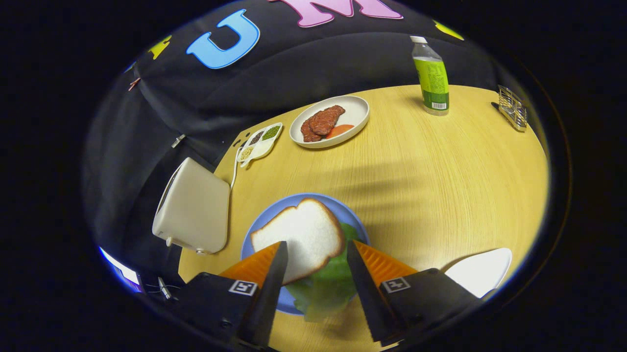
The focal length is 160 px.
The camera depth at the blue plate at (262, 219) is 243 mm.
In the real scene, the blue plate at (262, 219) and the meat plate at (355, 117) are separated by 317 mm, point to point.
Given the toaster at (193, 208) and the meat plate at (355, 117), the farther one from the lens is the meat plate.
Between the spot at (389, 224) and the spot at (283, 134), the nearer to the camera turns out to be the spot at (389, 224).
The spot at (377, 119) is farther from the camera than the spot at (390, 245) by 141 mm.
